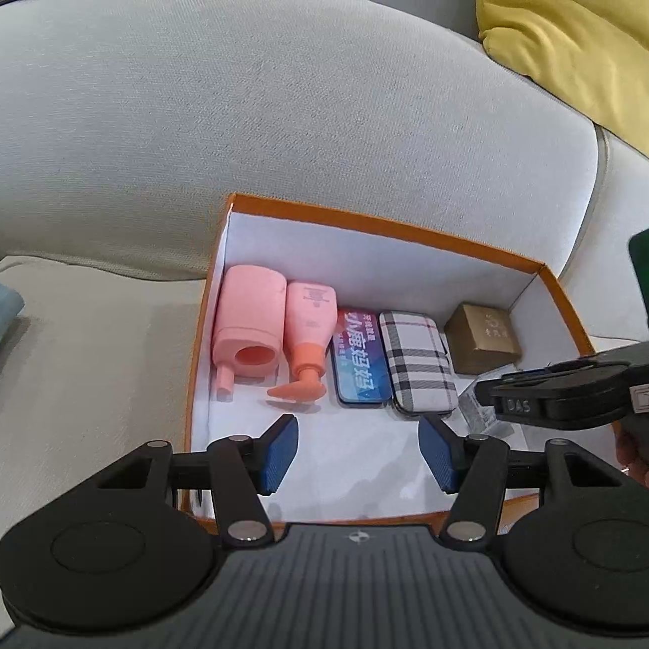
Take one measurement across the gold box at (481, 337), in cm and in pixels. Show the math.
Real span ≈ 6.5 cm
Opposite edges: (471, 304), (491, 370)
Span in the image = sqrt((491 - 471)^2 + (370 - 304)^2) = 69 px
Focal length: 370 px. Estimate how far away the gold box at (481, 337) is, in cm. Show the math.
Depth = focal length * real span / span in the image = 370 * 6.5 / 69 = 34.9 cm
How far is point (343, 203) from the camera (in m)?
0.335
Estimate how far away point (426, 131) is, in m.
0.300
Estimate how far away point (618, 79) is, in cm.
29.1
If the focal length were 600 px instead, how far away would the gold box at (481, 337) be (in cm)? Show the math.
Depth = focal length * real span / span in the image = 600 * 6.5 / 69 = 56.5 cm
